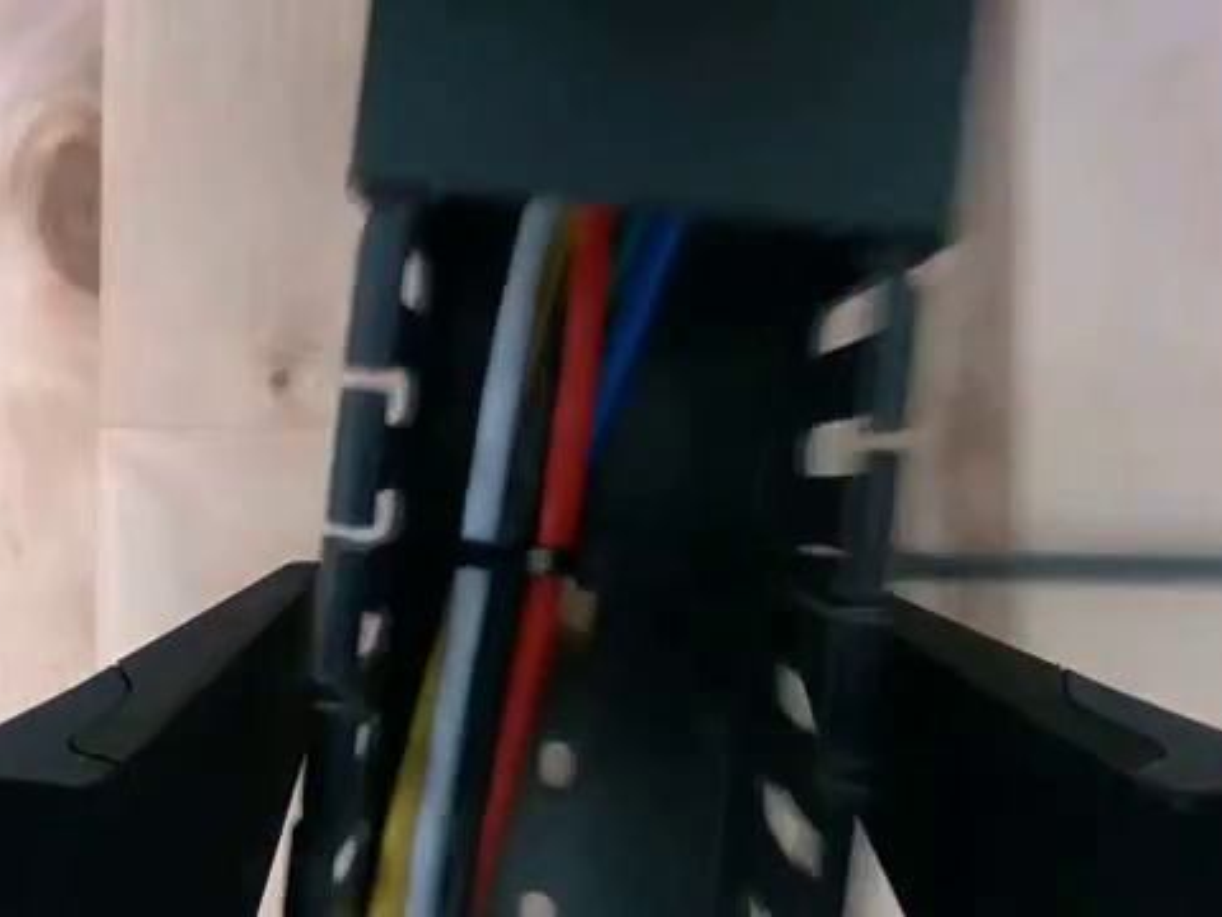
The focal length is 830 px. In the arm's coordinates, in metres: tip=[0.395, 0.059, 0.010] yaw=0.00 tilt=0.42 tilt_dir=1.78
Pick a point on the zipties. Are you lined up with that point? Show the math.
Zipties: pixel (495, 551)
Where the gripper would land: (569, 610)
Gap right in the image: about -0.009 m
Gap up in the image: about 0.008 m
Image right, in the arm's axes = (cos(yaw), sin(yaw)) = (cos(0.00), sin(0.00)) = (1.000, 0.000)
Image up, in the arm's axes = (-sin(yaw), cos(yaw)) = (0.000, 1.000)
Move = gap right * image right + gap up * image up = -0.009 * (1.000, 0.000) + 0.008 * (0.000, 1.000) = (-0.009, 0.008) m
Goal = tip + move = (0.395, 0.059) + (-0.009, 0.008) = (0.386, 0.067) m
Length of the move = sqrt((-0.009)^2 + 0.008^2) = 0.012 m
Lined up (within 0.02 m)? 0.012 < 0.02, so yes
